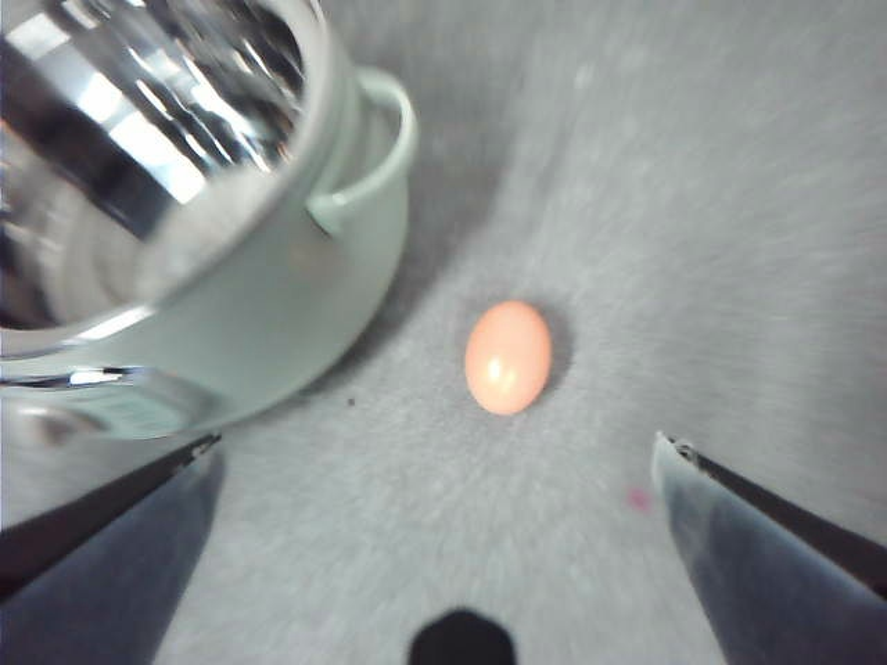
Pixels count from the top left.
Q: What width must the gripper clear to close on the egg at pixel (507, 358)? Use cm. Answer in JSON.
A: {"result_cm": 4}
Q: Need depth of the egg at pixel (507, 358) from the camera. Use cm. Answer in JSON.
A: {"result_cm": 30}
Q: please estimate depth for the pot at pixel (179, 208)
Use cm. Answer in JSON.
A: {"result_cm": 40}
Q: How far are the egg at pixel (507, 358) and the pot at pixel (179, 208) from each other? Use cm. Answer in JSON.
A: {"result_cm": 24}
